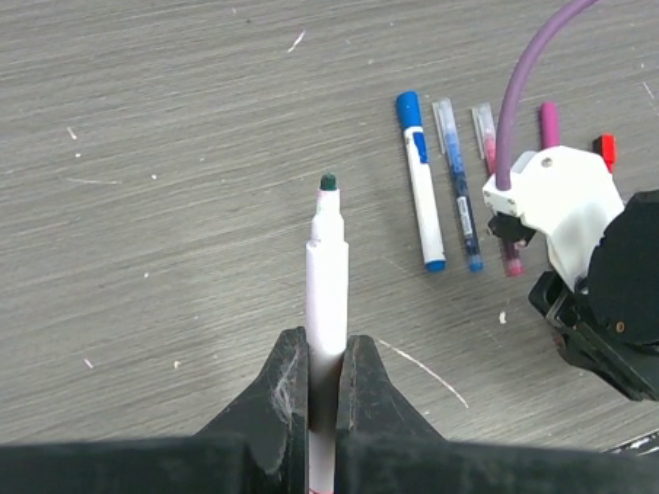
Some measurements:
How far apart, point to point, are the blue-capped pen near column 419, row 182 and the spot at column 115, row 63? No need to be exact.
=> Roughly 246 millimetres in a straight line.
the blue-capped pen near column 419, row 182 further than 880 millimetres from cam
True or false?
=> false
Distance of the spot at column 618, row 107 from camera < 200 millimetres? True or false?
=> false
